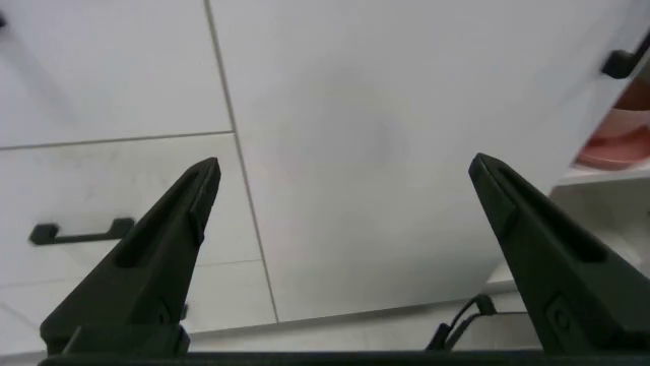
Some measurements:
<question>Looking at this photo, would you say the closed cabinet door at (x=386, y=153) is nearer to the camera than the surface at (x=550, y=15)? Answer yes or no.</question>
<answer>No.</answer>
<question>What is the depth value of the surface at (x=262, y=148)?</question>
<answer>That's 0.310 metres.</answer>
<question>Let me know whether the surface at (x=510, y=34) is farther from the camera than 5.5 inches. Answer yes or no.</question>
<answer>Yes.</answer>
